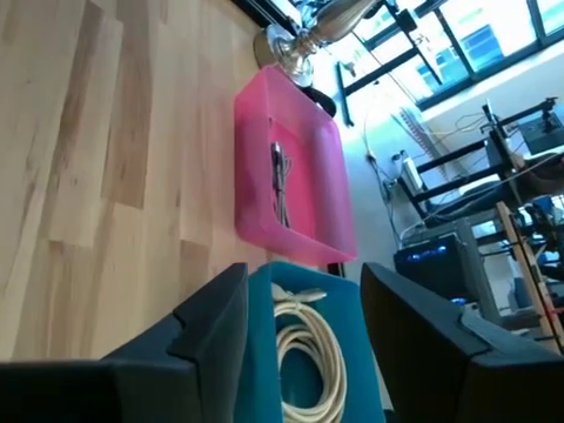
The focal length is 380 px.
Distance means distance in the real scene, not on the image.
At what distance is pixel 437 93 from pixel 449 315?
4949mm

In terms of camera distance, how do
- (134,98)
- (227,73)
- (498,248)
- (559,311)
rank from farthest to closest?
(498,248)
(559,311)
(227,73)
(134,98)

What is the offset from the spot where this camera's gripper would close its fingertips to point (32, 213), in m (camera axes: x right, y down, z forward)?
(-0.202, -0.017, 0.179)

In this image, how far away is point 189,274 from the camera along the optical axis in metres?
0.39

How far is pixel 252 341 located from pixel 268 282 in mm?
59

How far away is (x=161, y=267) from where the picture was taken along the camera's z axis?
1.192 feet

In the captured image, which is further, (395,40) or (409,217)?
(395,40)

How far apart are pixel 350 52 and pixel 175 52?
3.88m

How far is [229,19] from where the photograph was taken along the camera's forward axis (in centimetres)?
63.4

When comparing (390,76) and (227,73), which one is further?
(390,76)

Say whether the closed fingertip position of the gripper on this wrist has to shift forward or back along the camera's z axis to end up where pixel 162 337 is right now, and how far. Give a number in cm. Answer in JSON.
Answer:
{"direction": "back", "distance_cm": 4.5}

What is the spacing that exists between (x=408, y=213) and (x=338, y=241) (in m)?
3.20

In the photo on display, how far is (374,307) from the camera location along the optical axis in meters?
0.09

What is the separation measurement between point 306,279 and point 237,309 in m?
0.37

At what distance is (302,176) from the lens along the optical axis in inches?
25.03

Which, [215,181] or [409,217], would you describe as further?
[409,217]

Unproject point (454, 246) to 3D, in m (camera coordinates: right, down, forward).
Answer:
(1.278, 0.258, 2.841)

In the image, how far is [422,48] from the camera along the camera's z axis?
2.81 m

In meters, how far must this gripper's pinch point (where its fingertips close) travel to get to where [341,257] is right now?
0.42

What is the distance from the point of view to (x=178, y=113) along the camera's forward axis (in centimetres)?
45.7

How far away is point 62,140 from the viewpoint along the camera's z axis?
32.9cm

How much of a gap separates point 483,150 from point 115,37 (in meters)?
3.75

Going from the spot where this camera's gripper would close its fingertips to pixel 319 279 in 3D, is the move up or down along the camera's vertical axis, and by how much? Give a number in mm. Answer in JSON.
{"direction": "down", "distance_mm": 63}

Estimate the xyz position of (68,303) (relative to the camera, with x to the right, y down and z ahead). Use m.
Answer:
(-0.164, 0.071, 0.287)

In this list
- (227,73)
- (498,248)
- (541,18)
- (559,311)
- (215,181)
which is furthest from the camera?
(541,18)

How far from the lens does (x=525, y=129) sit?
305.9cm

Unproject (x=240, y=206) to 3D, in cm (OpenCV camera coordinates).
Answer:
(-5.2, -0.7, 47.2)
